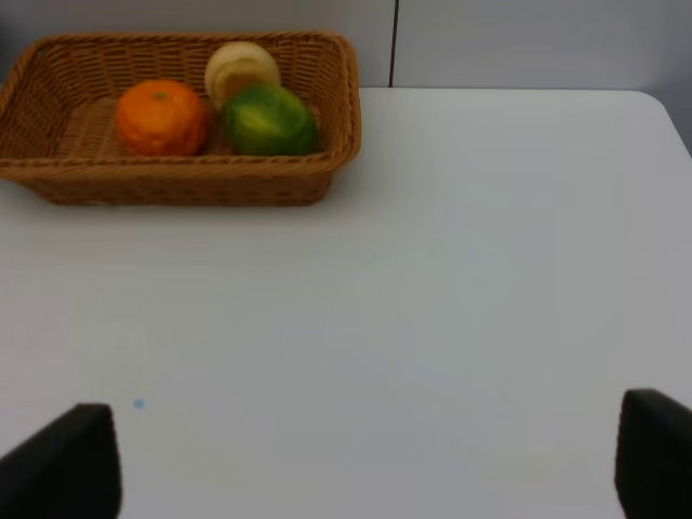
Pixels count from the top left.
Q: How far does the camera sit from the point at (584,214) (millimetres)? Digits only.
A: 540
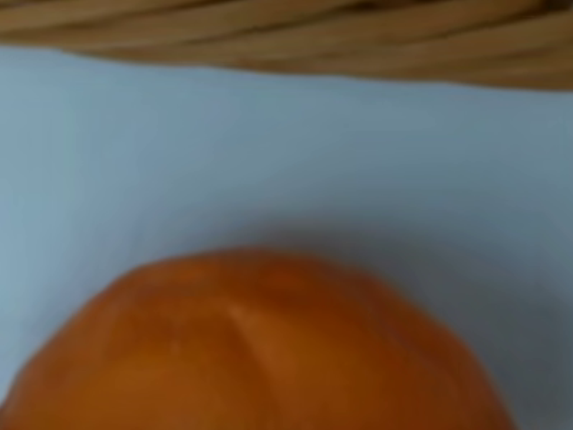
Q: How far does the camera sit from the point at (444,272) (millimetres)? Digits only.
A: 150
